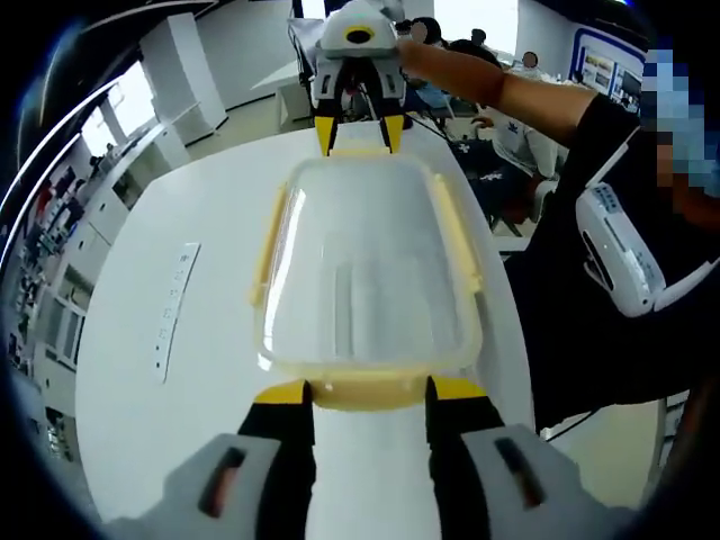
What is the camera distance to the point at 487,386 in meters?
0.239

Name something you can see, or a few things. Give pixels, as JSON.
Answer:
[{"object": "box", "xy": [365, 270]}]

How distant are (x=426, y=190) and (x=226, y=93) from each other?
16.805 ft

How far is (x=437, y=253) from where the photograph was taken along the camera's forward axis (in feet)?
0.569

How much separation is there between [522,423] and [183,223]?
0.771 metres

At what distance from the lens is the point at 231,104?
3.242 metres

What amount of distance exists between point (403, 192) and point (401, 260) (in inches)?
2.43

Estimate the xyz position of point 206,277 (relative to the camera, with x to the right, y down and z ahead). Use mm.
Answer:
(-292, 15, 364)

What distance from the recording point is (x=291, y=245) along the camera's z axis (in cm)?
17.7

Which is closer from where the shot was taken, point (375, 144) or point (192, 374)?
point (192, 374)

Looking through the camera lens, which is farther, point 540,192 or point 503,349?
point 540,192

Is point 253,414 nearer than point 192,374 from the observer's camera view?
Yes

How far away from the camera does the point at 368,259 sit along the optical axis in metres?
0.178

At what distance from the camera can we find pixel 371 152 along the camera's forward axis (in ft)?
0.700

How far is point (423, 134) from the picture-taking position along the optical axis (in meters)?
0.553

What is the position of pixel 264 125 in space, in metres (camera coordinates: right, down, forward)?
(-1.322, -1.881, 2.495)

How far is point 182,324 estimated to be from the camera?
31.6 cm

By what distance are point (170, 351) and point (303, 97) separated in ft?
8.544
